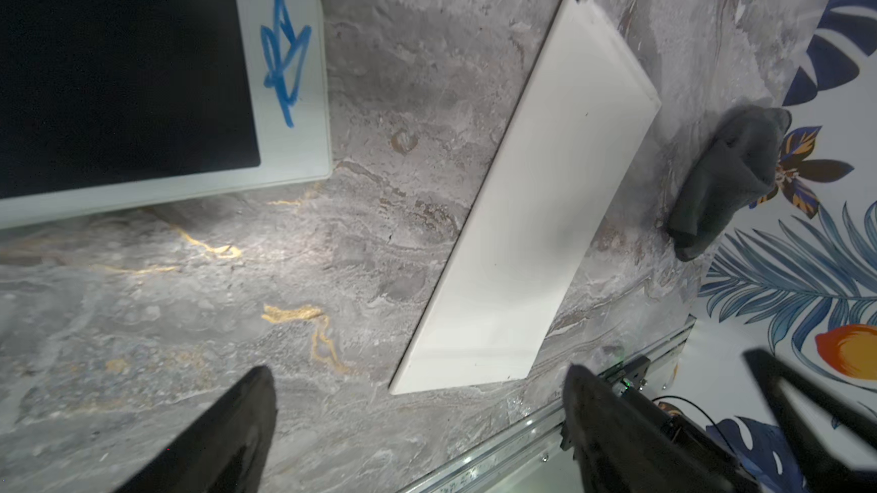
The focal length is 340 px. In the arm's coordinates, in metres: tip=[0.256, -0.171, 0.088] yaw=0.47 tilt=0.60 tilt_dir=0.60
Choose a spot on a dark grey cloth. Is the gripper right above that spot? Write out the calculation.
Dark grey cloth: at (732, 176)
Where the gripper would land: (325, 256)
Error right in the image ≈ 0.444 m
Error up in the image ≈ -0.043 m, ignoring height (the point only appears above the landing spot because of the viewpoint)
Image right, in the arm's axes = (cos(yaw), sin(yaw)) = (cos(0.47), sin(0.47)) = (0.892, 0.453)
Image up, in the arm's axes = (-sin(yaw), cos(yaw)) = (-0.453, 0.892)
Move = error right · image right + error up · image up = 0.444 · (0.892, 0.453) + (-0.043) · (-0.453, 0.892) = (0.416, 0.163) m
Goal = tip + move = (0.256, -0.171) + (0.416, 0.163) = (0.672, -0.008) m
Length of the move = √(0.416² + 0.163²) = 0.447 m
Lined up (within 0.02 m)? 0.447 ≥ 0.02, so no
